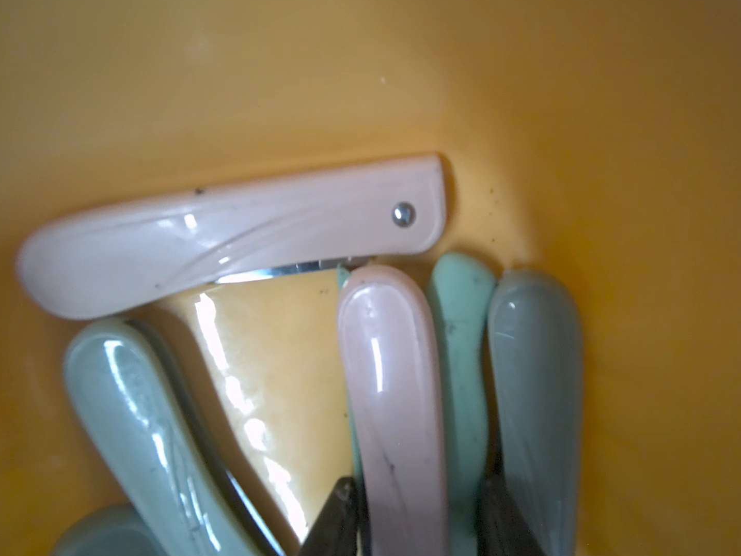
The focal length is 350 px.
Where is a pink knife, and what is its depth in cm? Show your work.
Location: (388, 344)
Edge pixels: (359, 446), (443, 434)
Span in the image = sqrt((443 - 359)^2 + (446 - 434)^2) = 85 px
Actual span ≈ 2.0 cm
Depth = focal length * actual span / span in the image = 350 * 2.0 / 85 = 8.2 cm
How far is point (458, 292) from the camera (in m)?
0.08
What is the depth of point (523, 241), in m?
0.09
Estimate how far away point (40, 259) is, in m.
0.08
